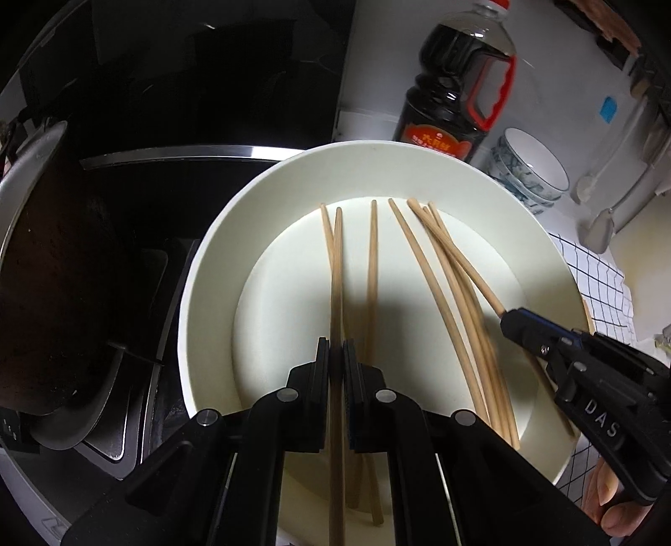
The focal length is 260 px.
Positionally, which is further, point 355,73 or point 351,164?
point 355,73

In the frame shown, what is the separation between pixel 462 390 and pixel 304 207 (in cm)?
18.5

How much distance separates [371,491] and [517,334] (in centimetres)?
12.9

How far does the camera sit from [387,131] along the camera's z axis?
0.306 meters

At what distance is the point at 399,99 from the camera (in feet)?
0.903

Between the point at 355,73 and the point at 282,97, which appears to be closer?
the point at 282,97

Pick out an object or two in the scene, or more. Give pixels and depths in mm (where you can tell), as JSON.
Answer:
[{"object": "large white plate", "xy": [218, 235], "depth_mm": 129}, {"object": "dark pan", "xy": [50, 269]}]

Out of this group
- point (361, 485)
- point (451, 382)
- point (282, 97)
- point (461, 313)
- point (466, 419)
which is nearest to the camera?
point (466, 419)

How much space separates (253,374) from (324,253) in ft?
0.331

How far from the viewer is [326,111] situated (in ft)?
0.752

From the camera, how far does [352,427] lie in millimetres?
71

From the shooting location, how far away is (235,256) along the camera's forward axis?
0.153m

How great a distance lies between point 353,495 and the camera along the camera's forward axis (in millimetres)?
115

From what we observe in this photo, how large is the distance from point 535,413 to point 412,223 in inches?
8.12

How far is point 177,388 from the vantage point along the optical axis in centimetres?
15.2

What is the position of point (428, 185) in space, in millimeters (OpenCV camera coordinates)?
(86, -88, 217)

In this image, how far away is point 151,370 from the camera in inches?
5.94

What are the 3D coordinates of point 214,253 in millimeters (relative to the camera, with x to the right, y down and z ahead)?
(-65, -15, 128)
